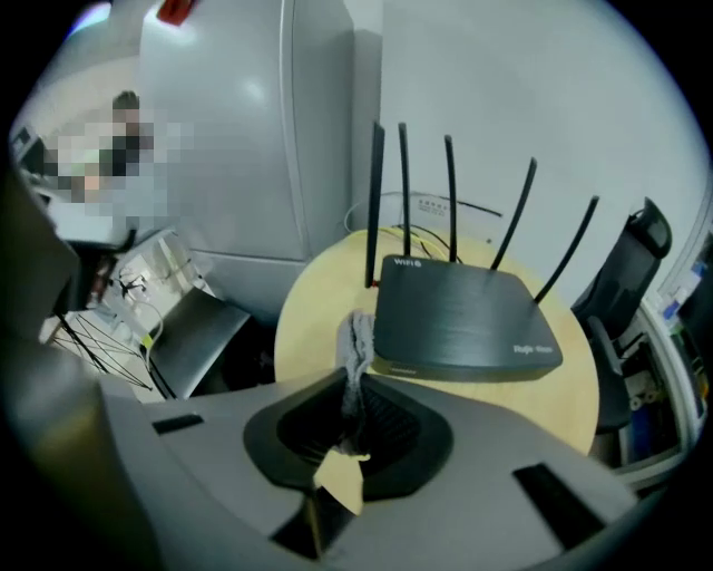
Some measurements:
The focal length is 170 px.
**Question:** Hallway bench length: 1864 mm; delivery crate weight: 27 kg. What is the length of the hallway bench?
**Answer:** 1864 mm

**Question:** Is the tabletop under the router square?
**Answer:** No, the tabletop is round.

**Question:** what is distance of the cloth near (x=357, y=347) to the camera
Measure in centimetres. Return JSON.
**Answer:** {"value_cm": 11.4}

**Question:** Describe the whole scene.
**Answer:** A gripper reaches over a round, light wooden table where a black Wi-Fi router with upright antennas sits. Behind the table are a large grey cabinet or fridge and a pale wall, with a black office chair on the right. On the left there are cables and equipment, and part of the background is pixelated.

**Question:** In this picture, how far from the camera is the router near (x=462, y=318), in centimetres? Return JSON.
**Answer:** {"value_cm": 17.6}

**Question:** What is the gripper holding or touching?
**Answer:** It seems to be holding a grey cloth.

